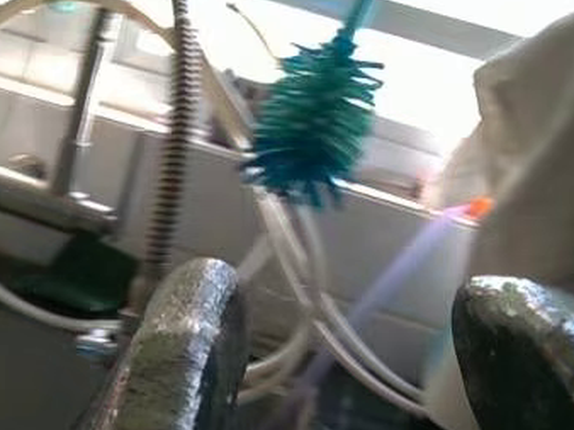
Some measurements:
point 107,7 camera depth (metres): 0.44
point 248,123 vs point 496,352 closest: point 496,352
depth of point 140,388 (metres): 0.06
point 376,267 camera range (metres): 0.47
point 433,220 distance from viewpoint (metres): 0.47
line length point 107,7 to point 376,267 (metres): 0.25
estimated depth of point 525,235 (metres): 0.34
